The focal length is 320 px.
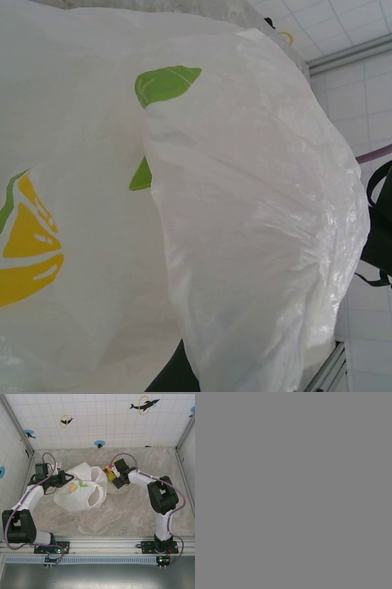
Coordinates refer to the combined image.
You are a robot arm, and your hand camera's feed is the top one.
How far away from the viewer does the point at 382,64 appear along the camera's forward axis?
752mm

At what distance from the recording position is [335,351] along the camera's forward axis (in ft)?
2.47

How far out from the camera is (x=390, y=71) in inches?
29.23

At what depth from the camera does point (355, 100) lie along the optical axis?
0.79 meters

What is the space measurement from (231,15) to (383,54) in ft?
1.56

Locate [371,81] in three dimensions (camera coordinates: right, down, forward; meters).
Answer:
(0.438, -0.284, 0.768)

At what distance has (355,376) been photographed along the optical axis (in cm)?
77.7

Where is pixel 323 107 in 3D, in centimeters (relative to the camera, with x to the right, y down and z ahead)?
(34.3, -23.7, 83.7)

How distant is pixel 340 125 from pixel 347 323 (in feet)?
1.67

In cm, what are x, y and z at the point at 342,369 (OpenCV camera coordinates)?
(36.6, 43.3, 76.9)

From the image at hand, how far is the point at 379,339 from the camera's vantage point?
745 millimetres

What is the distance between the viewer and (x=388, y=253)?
0.971 feet

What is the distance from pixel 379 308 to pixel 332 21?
0.67 m

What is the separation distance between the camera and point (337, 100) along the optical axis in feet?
2.68

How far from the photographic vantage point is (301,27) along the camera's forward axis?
68.1 cm
